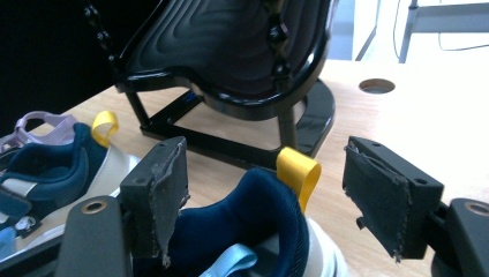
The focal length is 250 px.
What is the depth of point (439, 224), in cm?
6.2
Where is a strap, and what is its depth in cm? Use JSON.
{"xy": [298, 169], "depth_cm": 12.7}
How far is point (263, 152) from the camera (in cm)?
29.2
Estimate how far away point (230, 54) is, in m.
0.257
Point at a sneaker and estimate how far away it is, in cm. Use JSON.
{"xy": [82, 171], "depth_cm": 21.9}
